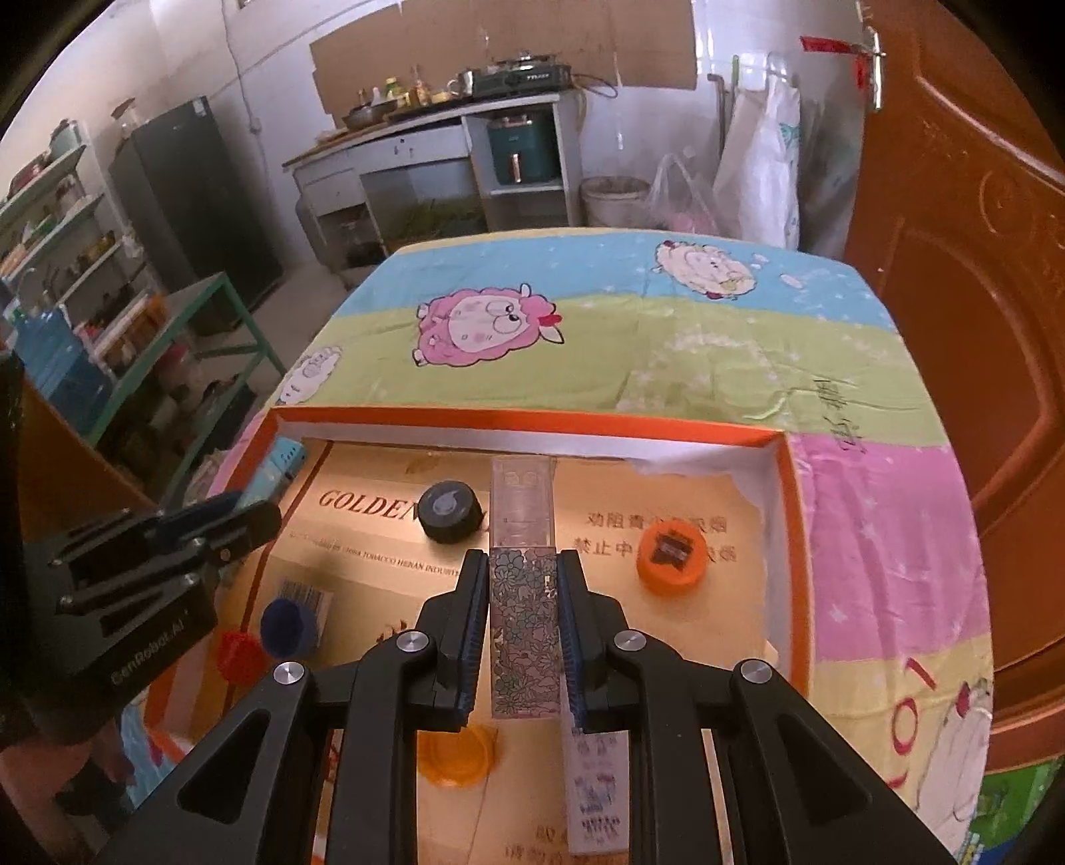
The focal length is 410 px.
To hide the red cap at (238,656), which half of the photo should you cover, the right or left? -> left
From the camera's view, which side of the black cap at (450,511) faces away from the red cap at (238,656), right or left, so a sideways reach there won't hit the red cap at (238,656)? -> right
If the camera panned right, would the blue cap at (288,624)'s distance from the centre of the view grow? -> yes
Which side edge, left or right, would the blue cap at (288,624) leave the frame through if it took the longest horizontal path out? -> right
